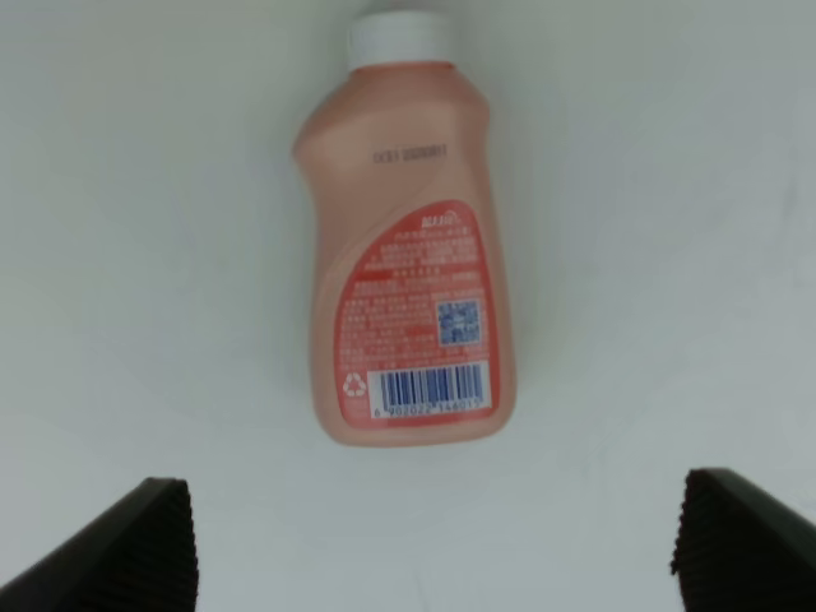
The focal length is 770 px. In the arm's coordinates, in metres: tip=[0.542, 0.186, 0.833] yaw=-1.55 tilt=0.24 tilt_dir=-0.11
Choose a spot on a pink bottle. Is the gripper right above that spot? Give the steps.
Pink bottle: pixel (415, 364)
Going straight down, the gripper lands at: (418, 386)
Gap right in the picture ≈ -0.001 m
Gap up in the picture ≈ 0.006 m
Picture right, in the arm's axes = (cos(yaw), sin(yaw)) = (cos(-1.55), sin(-1.55)) = (0.021, -1.000)
Picture up, in the arm's axes = (-sin(yaw), cos(yaw)) = (1.000, 0.021)
Move = gap right × picture right + gap up × picture up = -0.001 × (0.021, -1.000) + 0.006 × (1.000, 0.021) = (0.006, 0.001) m
New position = tip + move = (0.542, 0.186) + (0.006, 0.001) = (0.548, 0.187) m
Distance to move = √(0.006² + 0.001²) = 0.006 m
Lined up (within 0.02 m)? 0.006 < 0.02, so yes
